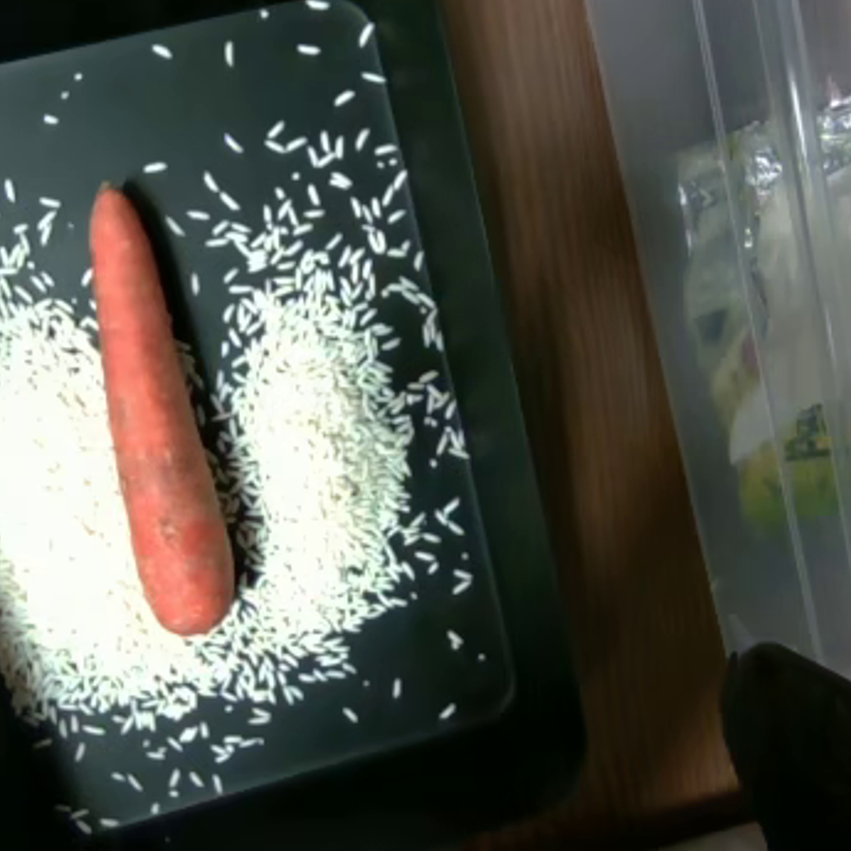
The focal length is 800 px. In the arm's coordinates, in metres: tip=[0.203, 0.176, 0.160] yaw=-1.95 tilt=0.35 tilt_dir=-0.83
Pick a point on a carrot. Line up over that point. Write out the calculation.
Carrot: pixel (164, 472)
Going straight down, the gripper lands at: (261, 438)
Error right in the picture ~ -0.030 m
Error up in the picture ~ -0.006 m
Picture right, in the arm's axes = (cos(yaw), sin(yaw)) = (cos(-1.95), sin(-1.95)) = (-0.370, -0.929)
Picture up, in the arm's axes = (-sin(yaw), cos(yaw)) = (0.929, -0.370)
Move = error right * picture right + error up * picture up = -0.030 * (-0.370, -0.929) + (-0.006) * (0.929, -0.370) = (0.006, 0.030) m
New position = tip + move = (0.203, 0.176) + (0.006, 0.030) = (0.209, 0.206) m
Length of the move = sqrt(0.006**2 + 0.030**2) = 0.031 m
Lined up to begin with (within 0.02 m)? 0.031 >= 0.02, so no
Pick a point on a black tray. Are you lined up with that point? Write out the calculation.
Black tray: pixel (445, 780)
Going straight down, the gripper lands at: (261, 438)
Error right in the picture ~ 0.063 m
Error up in the picture ~ -0.119 m
Picture right, in the arm's axes = (cos(yaw), sin(yaw)) = (cos(-1.95), sin(-1.95)) = (-0.370, -0.929)
Picture up, in the arm's axes = (-sin(yaw), cos(yaw)) = (0.929, -0.370)
Move = error right * picture right + error up * picture up = 0.063 * (-0.370, -0.929) + (-0.119) * (0.929, -0.370) = (-0.134, -0.014) m
New position = tip + move = (0.203, 0.176) + (-0.134, -0.014) = (0.069, 0.162) m
Length of the move = sqrt((-0.134)**2 + (-0.014)**2) = 0.135 m
Lined up (within 0.02 m)? 0.135 >= 0.02, so no
